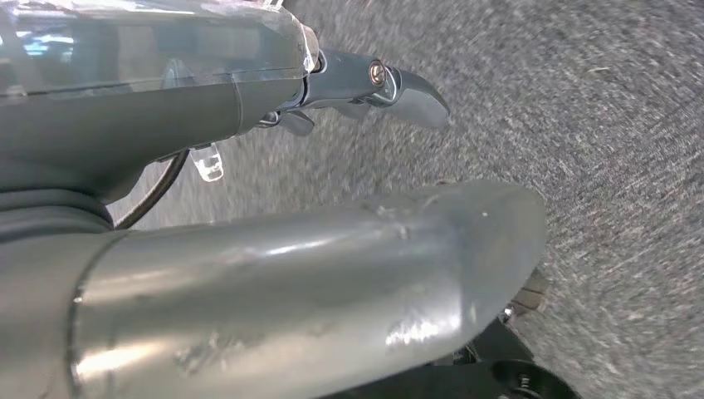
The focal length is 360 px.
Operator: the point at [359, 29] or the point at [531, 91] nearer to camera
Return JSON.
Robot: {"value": "point at [531, 91]"}
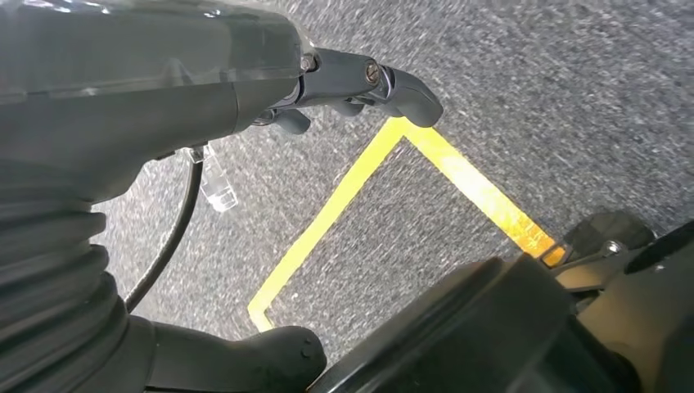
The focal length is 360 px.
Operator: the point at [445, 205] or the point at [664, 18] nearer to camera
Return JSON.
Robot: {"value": "point at [664, 18]"}
